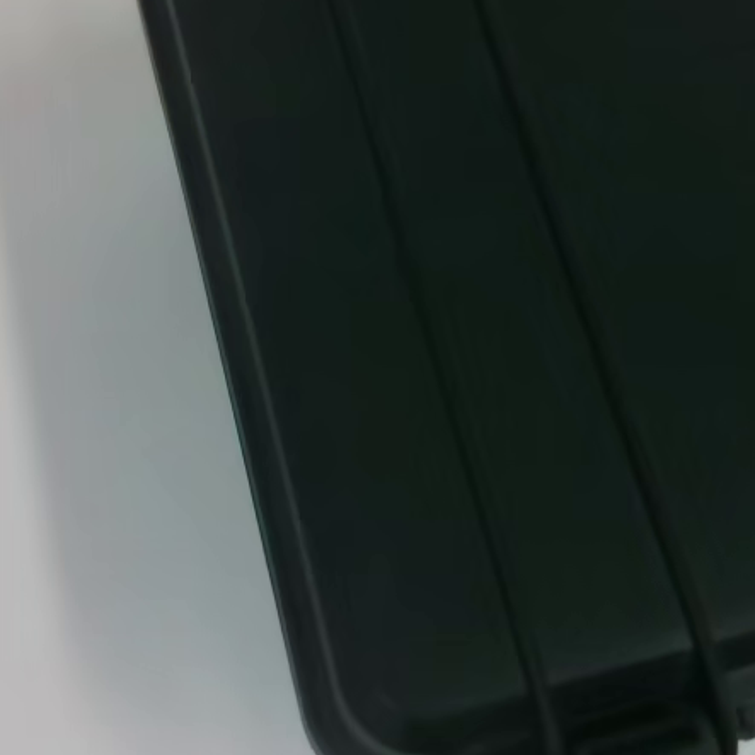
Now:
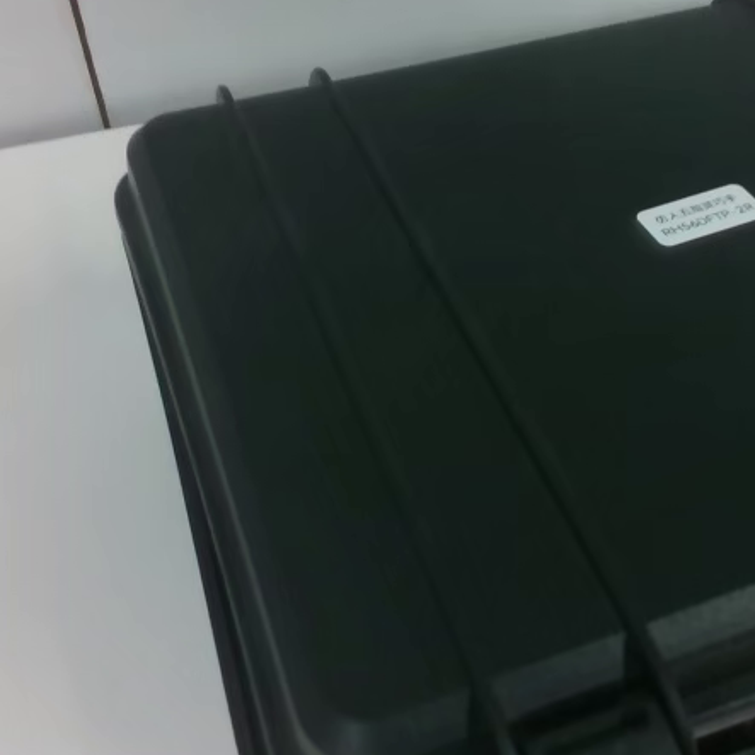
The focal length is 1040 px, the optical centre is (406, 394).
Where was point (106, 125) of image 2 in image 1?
out of view
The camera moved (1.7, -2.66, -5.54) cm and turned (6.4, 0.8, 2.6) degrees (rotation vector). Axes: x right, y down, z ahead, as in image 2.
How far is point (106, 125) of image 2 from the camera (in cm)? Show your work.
In image 1: out of view, so can't triangulate
Estimated depth ≈ 41.2 cm
